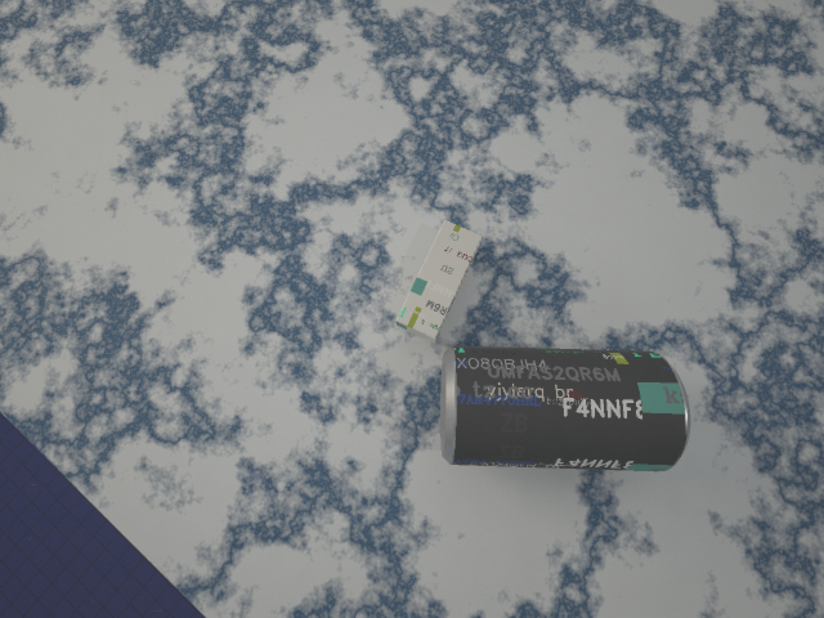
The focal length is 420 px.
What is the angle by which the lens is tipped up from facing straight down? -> about 13°
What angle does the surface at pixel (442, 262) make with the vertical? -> about 90°
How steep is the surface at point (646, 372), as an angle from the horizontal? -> about 35°
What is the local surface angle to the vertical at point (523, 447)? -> about 51°
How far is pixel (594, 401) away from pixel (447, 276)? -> about 4.5 inches
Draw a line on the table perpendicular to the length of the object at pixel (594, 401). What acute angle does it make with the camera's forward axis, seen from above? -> about 2°
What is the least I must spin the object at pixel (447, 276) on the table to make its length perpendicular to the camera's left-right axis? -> about 30°
